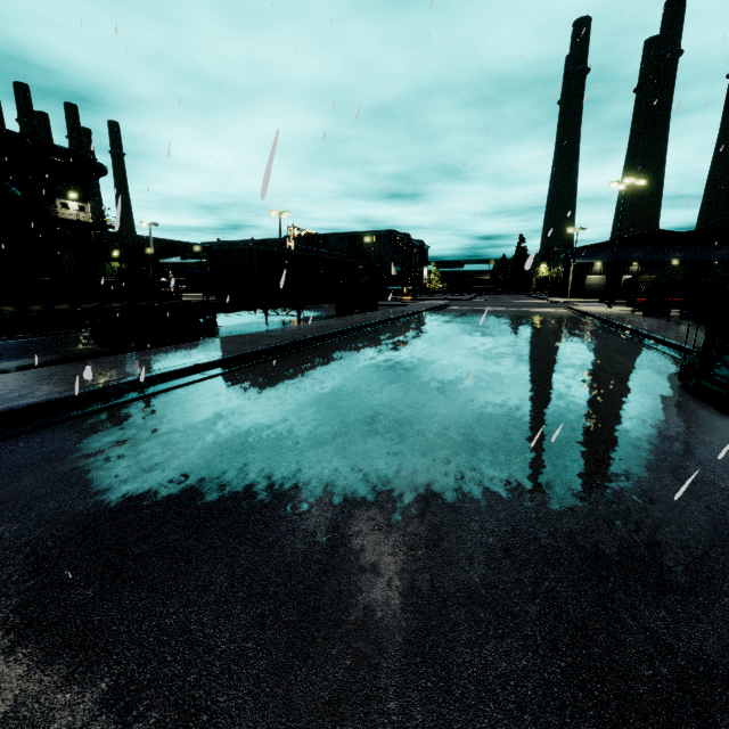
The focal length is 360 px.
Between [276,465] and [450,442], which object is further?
[450,442]

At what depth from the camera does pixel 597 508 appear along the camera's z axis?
3371mm

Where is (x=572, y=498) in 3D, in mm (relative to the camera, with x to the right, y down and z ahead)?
(2016, 1298, 3535)

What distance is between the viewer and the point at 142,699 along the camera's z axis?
180cm

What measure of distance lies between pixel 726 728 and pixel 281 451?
3.95 meters

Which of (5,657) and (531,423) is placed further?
(531,423)

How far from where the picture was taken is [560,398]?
6.74 m

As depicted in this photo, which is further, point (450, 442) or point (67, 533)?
point (450, 442)

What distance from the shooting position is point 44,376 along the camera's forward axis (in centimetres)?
710

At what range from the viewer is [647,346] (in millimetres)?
12656

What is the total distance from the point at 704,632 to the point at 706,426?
4481 millimetres

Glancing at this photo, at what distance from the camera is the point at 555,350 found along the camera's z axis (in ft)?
39.0

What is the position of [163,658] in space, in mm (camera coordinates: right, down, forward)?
(-1101, 1612, 1996)

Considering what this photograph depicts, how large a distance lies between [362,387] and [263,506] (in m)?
4.17

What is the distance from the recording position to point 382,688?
1854 millimetres

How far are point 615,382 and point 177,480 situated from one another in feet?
27.9

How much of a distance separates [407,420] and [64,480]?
13.8 ft

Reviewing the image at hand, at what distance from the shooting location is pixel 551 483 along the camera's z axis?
3801 mm

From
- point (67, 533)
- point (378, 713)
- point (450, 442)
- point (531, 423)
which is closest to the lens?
point (378, 713)

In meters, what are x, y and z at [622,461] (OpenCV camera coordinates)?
(3.03, 1.14, 4.28)

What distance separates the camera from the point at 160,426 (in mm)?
5297

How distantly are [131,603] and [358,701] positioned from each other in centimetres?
157

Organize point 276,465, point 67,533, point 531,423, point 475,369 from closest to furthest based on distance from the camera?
point 67,533 < point 276,465 < point 531,423 < point 475,369
